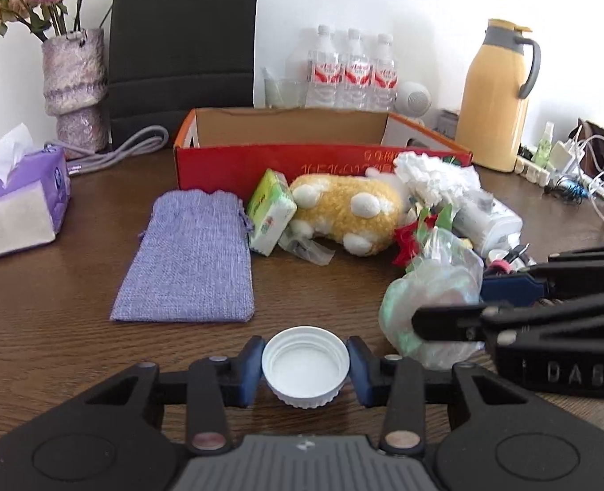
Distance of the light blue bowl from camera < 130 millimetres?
Can't see any light blue bowl
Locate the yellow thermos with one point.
499,94
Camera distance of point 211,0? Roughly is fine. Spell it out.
Four hundred eleven millimetres
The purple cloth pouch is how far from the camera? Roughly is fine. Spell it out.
Two hundred twenty-nine millimetres
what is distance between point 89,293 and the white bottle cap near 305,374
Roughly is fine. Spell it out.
One hundred seventy-nine millimetres
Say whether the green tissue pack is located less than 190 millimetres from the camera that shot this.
No
